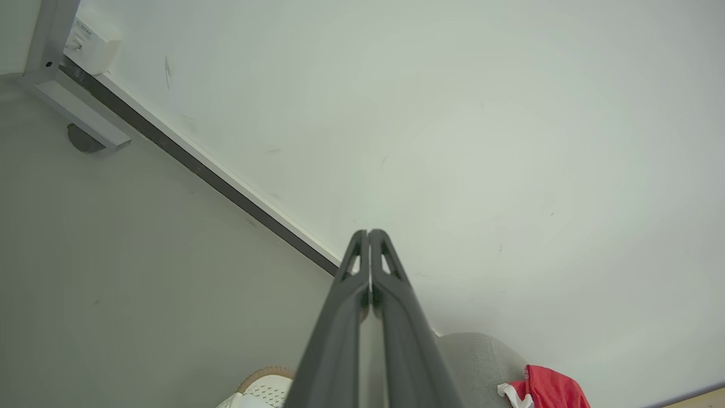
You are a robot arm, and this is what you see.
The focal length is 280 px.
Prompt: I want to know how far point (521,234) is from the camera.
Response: 75.2 cm.

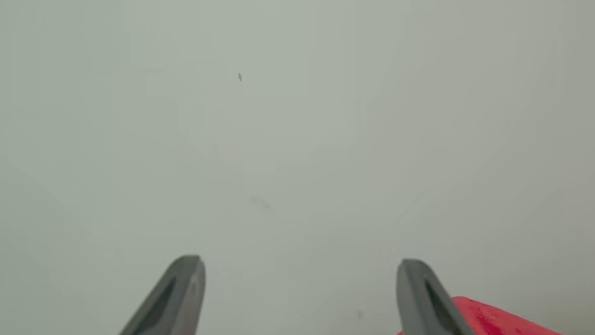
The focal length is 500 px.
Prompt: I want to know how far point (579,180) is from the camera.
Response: 72.2 cm.

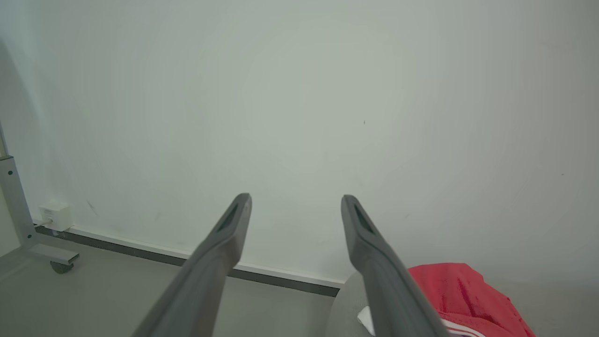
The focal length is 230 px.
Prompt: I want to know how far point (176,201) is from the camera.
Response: 76.3 cm.

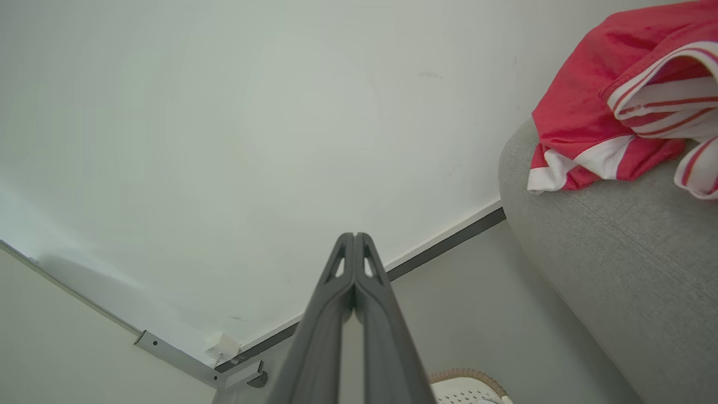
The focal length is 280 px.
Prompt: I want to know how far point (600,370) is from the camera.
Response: 40.9 cm.

